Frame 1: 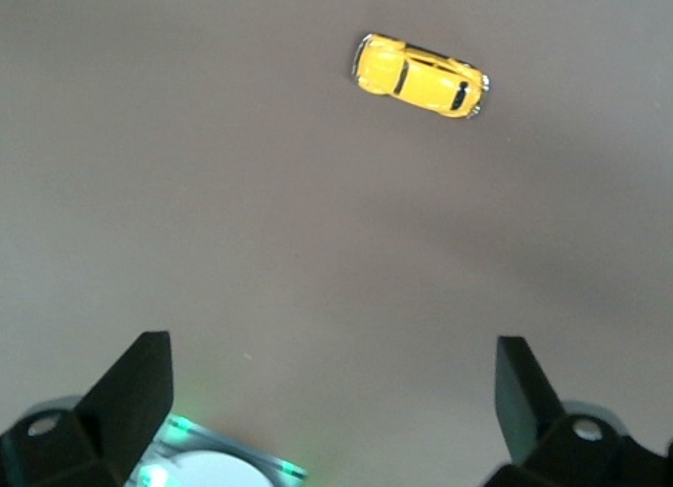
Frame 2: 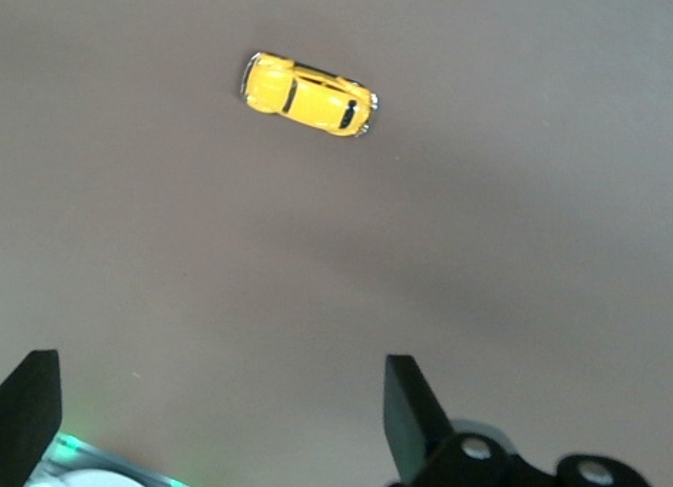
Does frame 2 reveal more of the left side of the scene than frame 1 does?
No
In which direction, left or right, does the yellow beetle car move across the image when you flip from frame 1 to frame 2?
Left
